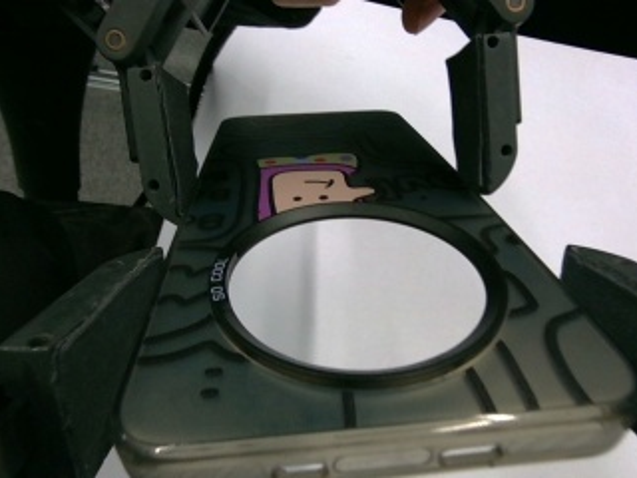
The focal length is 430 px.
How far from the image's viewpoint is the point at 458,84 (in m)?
0.123

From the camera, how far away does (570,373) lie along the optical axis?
0.064 meters

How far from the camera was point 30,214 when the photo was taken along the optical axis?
332 mm

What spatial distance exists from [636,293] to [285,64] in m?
0.349

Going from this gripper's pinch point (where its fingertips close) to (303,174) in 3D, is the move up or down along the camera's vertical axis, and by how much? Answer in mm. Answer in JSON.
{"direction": "up", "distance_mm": 24}

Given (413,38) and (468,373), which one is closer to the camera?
(468,373)

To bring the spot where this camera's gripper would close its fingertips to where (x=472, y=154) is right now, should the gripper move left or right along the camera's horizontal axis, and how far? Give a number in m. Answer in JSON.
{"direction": "right", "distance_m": 0.032}

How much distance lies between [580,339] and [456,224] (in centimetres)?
3.6

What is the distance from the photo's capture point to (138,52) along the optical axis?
0.107 metres

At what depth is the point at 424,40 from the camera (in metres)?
0.455

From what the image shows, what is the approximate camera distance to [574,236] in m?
0.304

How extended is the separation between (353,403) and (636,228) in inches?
13.99

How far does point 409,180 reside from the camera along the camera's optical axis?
0.118m

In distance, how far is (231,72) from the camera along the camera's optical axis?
34.6cm

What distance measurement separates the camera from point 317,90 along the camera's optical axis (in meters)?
0.356

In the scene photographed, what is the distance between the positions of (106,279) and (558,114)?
0.448 metres

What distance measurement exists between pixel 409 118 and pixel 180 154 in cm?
27.6

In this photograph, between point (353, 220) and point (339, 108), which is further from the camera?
point (339, 108)

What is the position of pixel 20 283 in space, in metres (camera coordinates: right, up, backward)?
(-0.167, -0.025, -0.243)

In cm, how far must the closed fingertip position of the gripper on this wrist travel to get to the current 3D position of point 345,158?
3.7

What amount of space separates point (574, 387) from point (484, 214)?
0.167 feet

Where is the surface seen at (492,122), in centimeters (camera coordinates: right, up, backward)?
(4.5, 3.0, -11.1)

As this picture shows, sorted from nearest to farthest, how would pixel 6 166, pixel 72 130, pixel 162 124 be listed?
pixel 162 124 → pixel 72 130 → pixel 6 166

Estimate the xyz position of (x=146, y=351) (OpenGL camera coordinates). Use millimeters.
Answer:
(-27, -18, -69)

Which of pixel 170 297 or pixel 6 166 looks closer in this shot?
pixel 170 297

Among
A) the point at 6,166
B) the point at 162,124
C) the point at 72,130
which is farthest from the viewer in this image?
the point at 6,166

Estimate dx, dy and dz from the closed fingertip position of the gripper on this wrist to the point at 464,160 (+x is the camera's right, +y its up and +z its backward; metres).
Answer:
(0.032, 0.029, -0.011)
